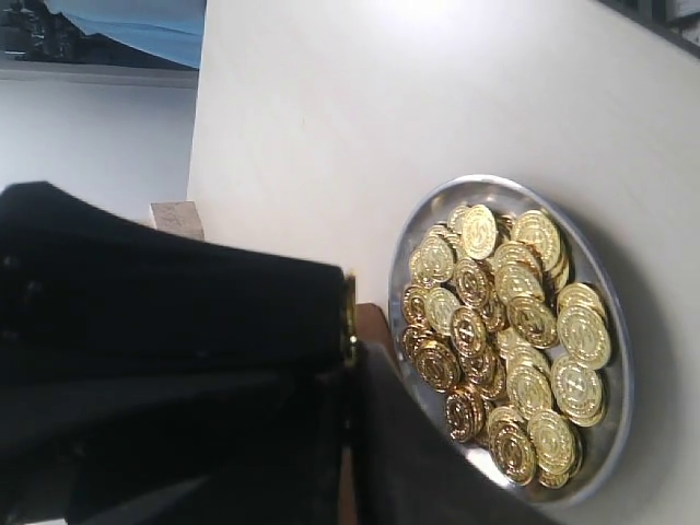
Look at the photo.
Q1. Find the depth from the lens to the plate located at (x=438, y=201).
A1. 37.1 centimetres.

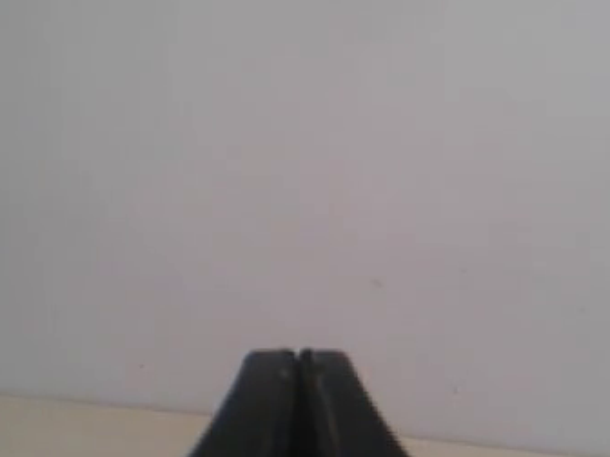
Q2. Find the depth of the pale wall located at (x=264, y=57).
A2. 64.4 centimetres.

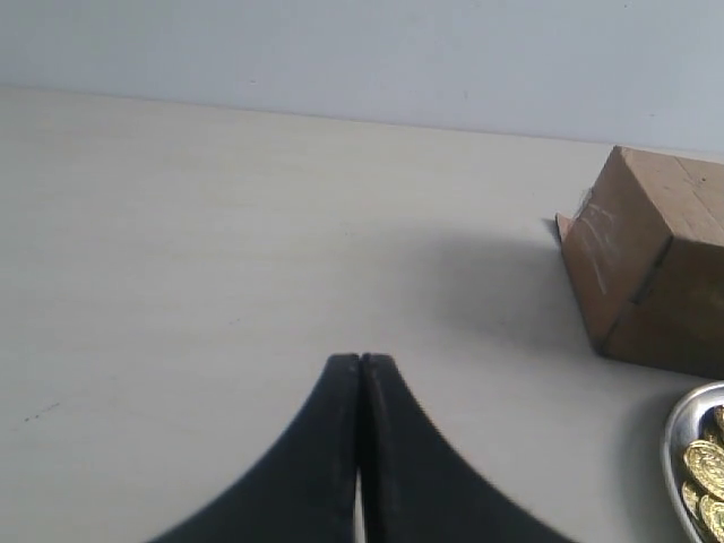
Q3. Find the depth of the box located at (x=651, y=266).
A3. 34.9 centimetres.

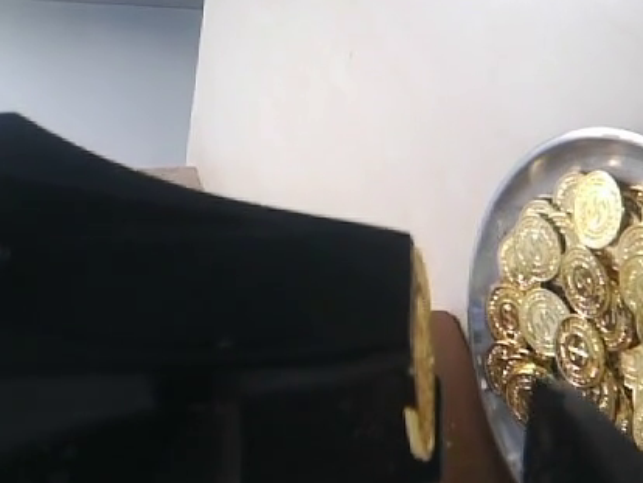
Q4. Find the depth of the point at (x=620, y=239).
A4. 32.2 centimetres.

